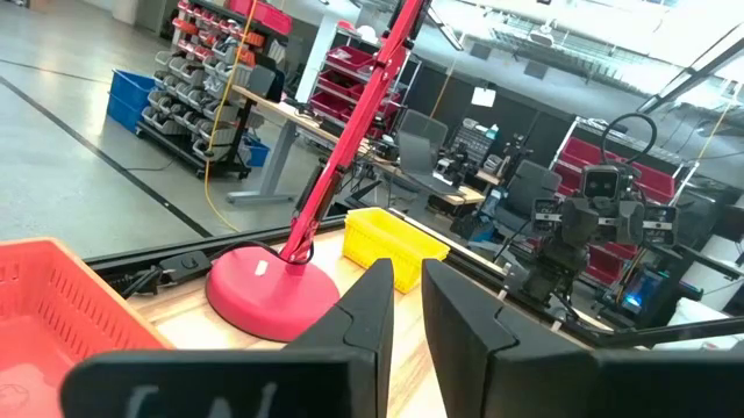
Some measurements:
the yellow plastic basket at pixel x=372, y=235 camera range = 57.1 centimeters
